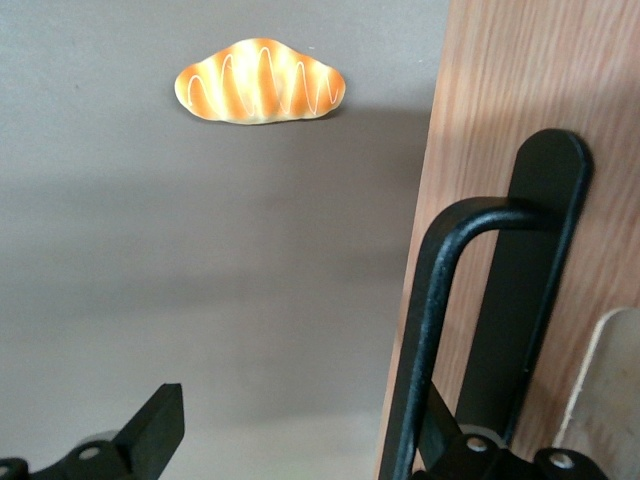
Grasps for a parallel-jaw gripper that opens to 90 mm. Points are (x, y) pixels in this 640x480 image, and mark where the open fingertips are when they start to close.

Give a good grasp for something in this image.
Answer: [[259, 27], [265, 136]]

